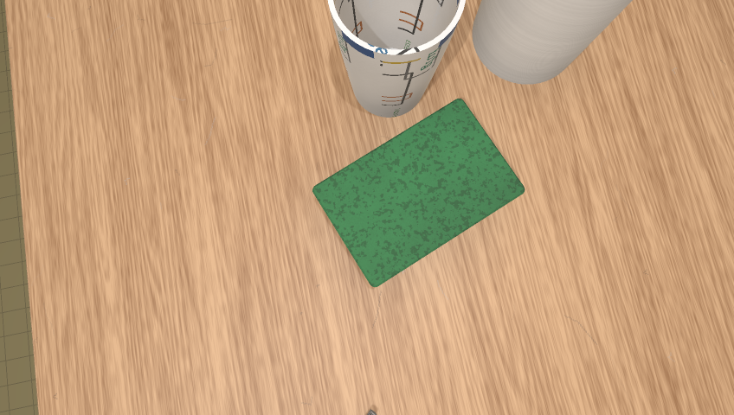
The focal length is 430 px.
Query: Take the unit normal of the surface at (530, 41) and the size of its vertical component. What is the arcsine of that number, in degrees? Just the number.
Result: 1
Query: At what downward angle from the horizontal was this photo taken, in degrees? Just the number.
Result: 81
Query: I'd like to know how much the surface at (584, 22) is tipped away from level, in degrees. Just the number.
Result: 90
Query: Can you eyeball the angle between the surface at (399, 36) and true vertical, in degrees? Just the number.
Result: 5
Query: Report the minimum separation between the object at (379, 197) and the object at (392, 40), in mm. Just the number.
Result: 14
